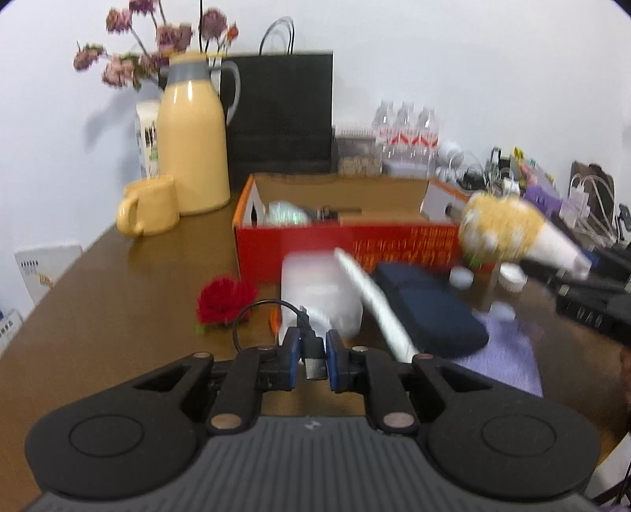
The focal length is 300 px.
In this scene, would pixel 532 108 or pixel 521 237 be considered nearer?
pixel 521 237

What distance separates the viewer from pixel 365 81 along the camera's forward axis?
66.2 centimetres

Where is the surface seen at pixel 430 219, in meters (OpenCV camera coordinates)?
(0.210, -0.079, 0.498)

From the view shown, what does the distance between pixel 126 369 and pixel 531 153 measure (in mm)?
1216

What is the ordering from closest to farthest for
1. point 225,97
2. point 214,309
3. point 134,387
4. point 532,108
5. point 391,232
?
point 134,387
point 214,309
point 391,232
point 225,97
point 532,108

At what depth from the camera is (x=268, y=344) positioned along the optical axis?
238 millimetres

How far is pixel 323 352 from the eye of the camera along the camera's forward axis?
131 millimetres

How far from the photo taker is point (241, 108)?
1.891 ft

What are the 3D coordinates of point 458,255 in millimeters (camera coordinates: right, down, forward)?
(173, -9, 323)

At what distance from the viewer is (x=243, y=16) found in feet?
1.756

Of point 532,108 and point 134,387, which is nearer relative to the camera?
point 134,387

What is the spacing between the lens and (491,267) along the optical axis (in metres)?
0.340

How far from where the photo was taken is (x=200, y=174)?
493 millimetres

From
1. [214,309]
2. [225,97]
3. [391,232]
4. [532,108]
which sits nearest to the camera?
[214,309]

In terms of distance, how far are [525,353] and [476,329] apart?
2.32 inches

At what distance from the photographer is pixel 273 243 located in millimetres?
285

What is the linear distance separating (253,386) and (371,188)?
18.62 inches

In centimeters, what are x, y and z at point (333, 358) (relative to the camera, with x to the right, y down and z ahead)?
(0.8, 3.5, 10.5)

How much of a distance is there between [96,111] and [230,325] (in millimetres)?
804

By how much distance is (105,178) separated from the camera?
68.5 cm

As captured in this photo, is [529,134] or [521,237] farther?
[529,134]

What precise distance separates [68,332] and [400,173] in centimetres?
70.5

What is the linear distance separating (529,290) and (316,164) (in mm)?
509
